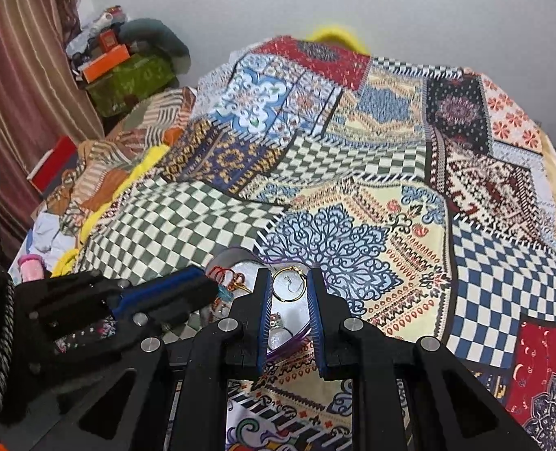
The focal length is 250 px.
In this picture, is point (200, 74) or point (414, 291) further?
point (200, 74)

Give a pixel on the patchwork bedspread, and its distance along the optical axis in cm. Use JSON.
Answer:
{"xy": [375, 198], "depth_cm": 24.4}

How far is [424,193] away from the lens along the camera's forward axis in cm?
22.0

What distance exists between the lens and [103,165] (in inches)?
25.74

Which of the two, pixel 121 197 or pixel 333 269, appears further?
pixel 121 197

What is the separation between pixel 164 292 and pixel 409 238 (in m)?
0.19

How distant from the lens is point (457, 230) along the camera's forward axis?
19.5 centimetres

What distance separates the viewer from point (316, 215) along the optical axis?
23.9 cm

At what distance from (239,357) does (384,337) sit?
4.7 centimetres

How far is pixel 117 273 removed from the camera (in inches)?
9.79

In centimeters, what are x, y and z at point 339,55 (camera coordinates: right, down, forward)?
(14.4, -40.6, 49.0)

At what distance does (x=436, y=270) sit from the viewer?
6.29 inches

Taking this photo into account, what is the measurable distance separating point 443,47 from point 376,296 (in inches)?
48.49

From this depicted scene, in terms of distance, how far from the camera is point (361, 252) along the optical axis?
8.05 inches

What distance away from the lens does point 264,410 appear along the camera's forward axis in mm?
133

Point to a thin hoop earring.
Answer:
(289, 287)

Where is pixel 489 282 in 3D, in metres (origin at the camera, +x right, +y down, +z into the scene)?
(0.170, 0.049, 0.147)

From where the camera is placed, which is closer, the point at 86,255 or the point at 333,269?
the point at 333,269

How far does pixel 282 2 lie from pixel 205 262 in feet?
4.10
